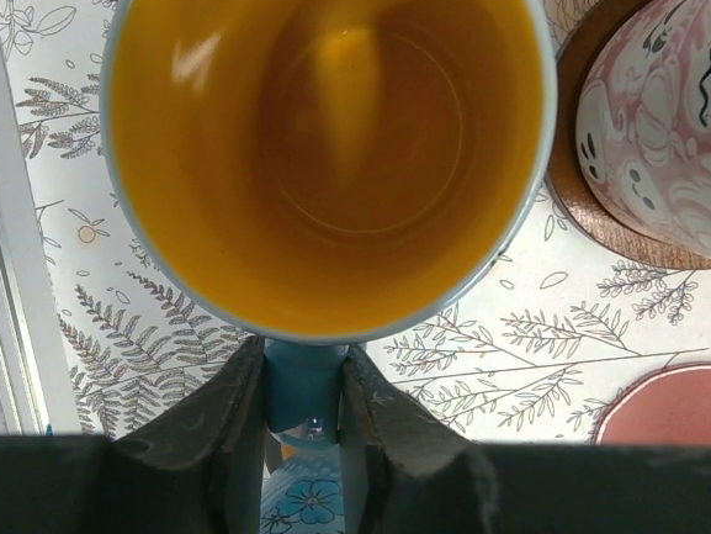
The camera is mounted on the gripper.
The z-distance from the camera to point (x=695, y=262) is 212 mm.
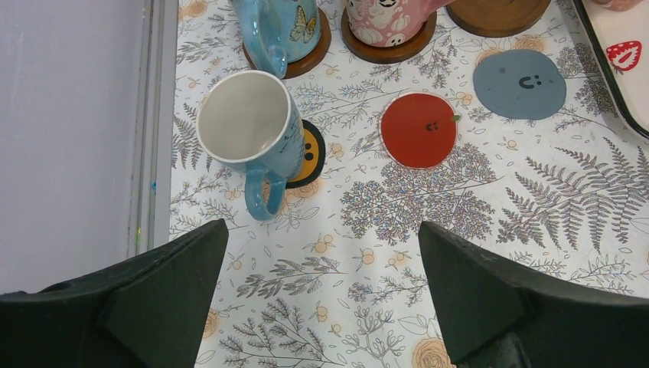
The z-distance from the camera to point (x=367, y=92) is 368 mm.
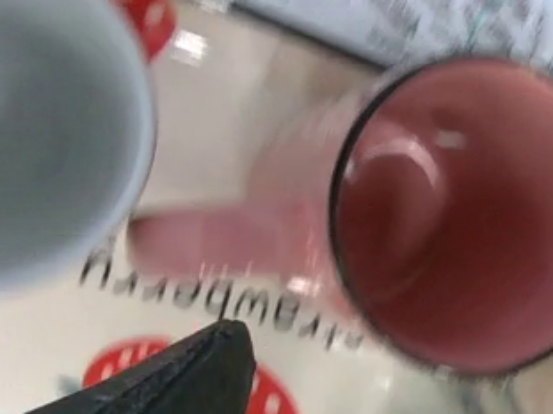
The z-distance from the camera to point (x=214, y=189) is 298 mm.
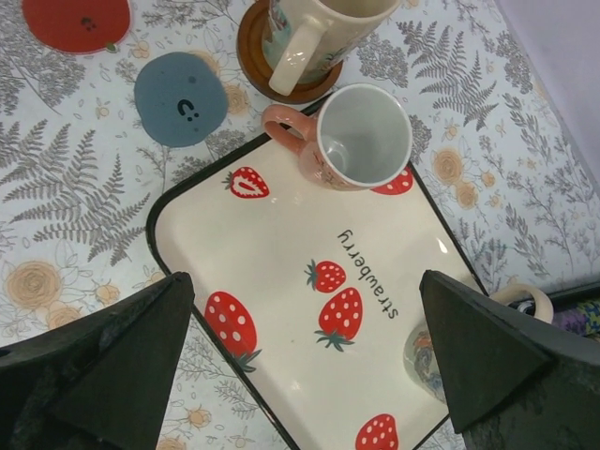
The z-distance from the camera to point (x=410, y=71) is 455 mm.
